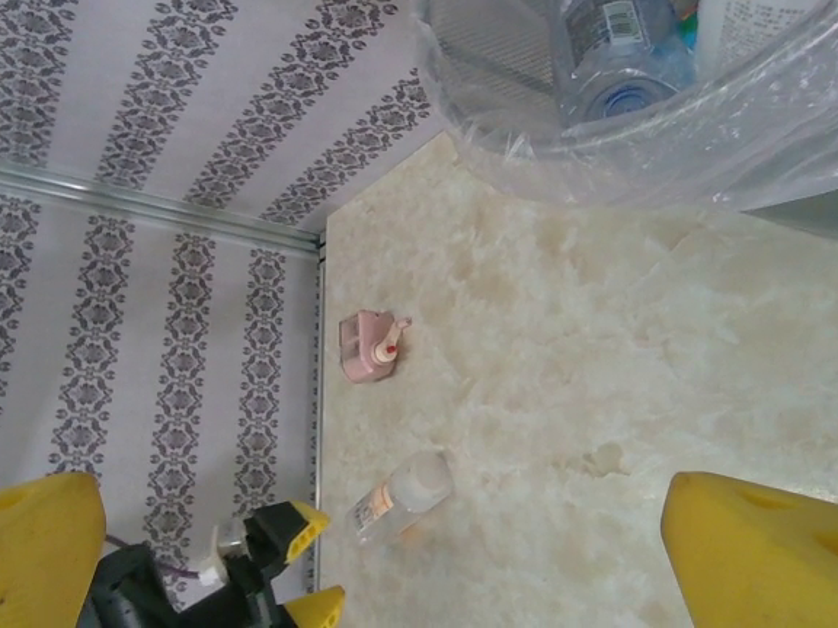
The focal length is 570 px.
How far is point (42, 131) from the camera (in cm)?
75.3
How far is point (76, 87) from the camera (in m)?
0.673
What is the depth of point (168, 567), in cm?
79.4
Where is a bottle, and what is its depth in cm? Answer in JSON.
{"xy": [419, 483], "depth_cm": 61.5}
